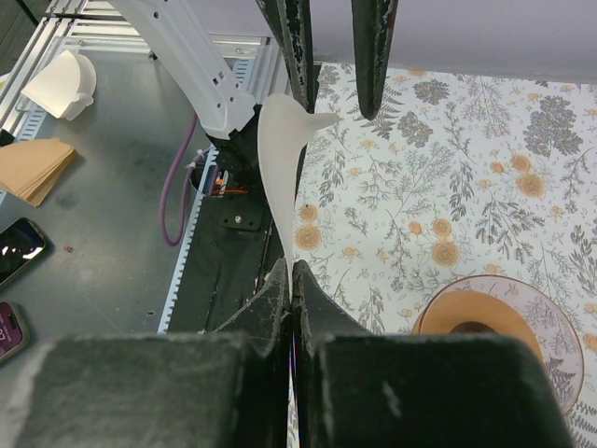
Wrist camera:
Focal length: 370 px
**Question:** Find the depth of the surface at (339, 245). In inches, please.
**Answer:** 21.6

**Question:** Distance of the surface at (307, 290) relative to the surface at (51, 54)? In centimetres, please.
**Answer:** 91.0

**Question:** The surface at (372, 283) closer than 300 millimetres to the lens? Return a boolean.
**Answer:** false

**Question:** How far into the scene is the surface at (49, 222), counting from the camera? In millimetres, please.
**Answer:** 598

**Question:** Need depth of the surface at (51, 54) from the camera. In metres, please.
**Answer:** 0.756

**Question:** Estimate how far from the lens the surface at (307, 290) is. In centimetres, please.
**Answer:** 10.8

